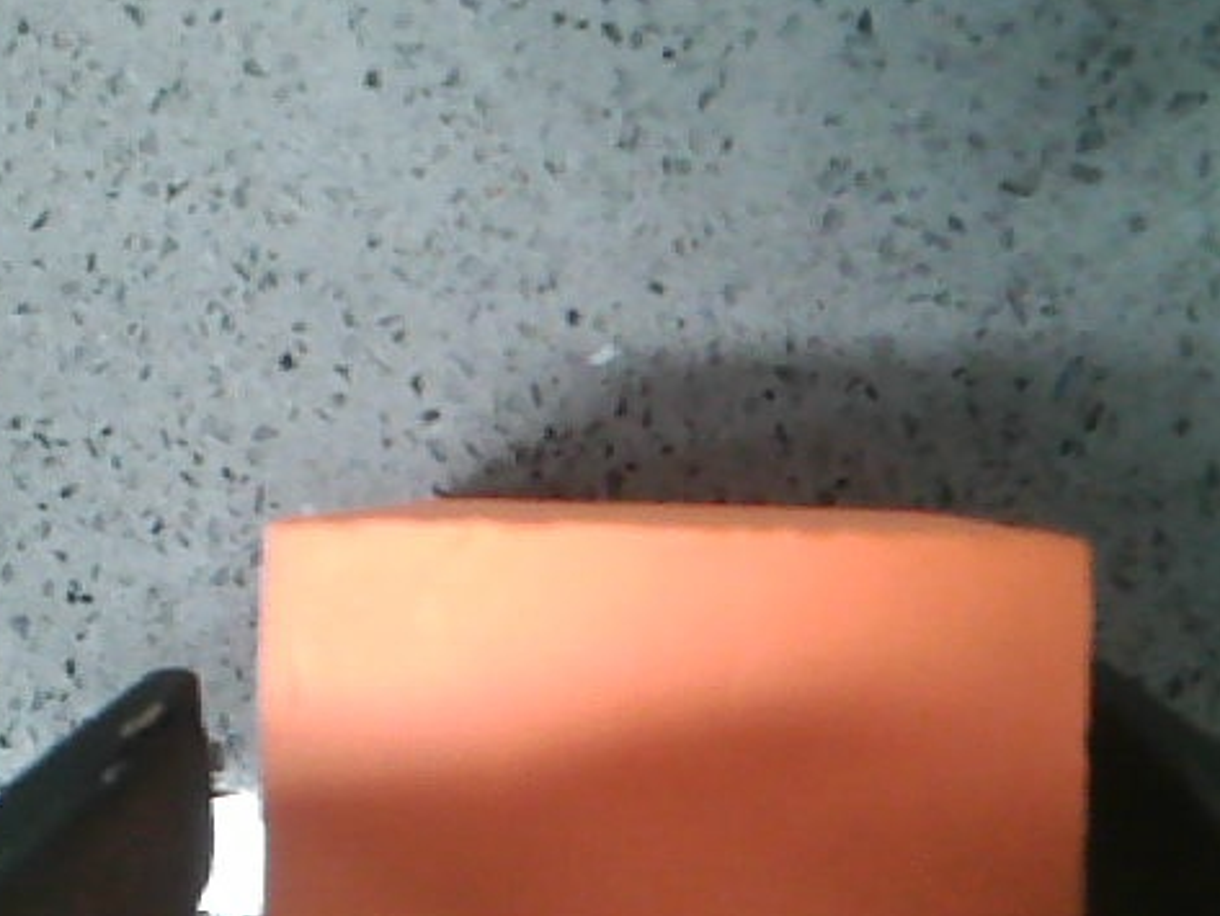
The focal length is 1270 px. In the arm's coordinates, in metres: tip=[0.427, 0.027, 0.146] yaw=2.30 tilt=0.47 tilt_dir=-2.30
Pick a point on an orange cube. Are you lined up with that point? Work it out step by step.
Orange cube: at (674, 772)
Going straight down, the gripper lands at: (645, 757)
Error right in the image ≈ 0.003 m
Error up in the image ≈ 0.002 m
Image right, in the arm's axes = (cos(yaw), sin(yaw)) = (cos(2.30), sin(2.30)) = (-0.666, 0.746)
Image up, in the arm's axes = (-sin(yaw), cos(yaw)) = (-0.746, -0.666)
Move = error right * image right + error up * image up = 0.003 * (-0.666, 0.746) + 0.002 * (-0.746, -0.666) = (-0.003, 0.001) m
New position = tip + move = (0.427, 0.027) + (-0.003, 0.001) = (0.424, 0.028) m
Length of the move = sqrt((-0.003)^2 + 0.001^2) = 0.003 m
Lined up (within 0.02 m)? 0.003 < 0.02, so yes
